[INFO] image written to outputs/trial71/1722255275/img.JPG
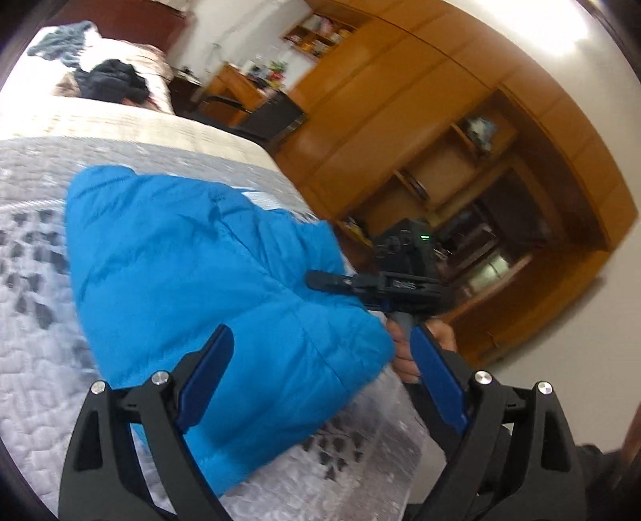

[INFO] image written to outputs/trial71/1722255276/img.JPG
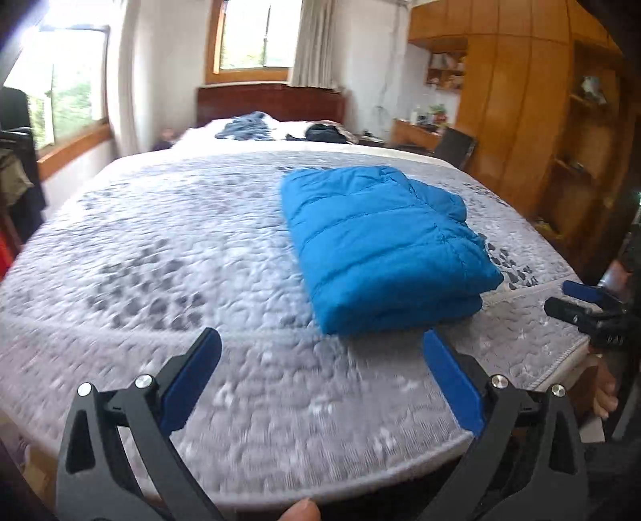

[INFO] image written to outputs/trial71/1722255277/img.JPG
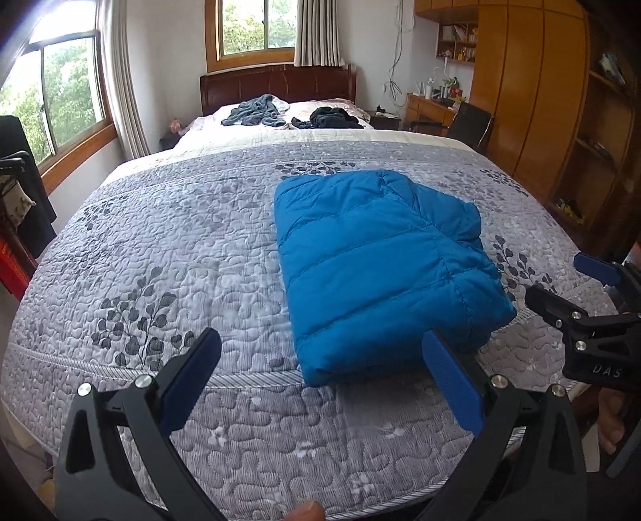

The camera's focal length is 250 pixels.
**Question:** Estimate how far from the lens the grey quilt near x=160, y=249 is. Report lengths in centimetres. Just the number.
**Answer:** 35.4

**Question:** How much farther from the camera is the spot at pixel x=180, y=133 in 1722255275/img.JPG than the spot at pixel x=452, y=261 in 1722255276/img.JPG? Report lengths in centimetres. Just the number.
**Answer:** 22.7

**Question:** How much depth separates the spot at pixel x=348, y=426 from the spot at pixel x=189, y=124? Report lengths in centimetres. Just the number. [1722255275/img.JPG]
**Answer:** 17.8

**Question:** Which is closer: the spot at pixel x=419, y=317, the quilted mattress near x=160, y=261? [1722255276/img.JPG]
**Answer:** spot at pixel x=419, y=317

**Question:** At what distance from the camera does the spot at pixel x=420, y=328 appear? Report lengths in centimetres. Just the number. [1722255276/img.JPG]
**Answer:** 26.6

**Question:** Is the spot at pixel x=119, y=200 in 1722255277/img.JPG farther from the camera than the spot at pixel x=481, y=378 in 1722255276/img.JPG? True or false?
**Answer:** True.

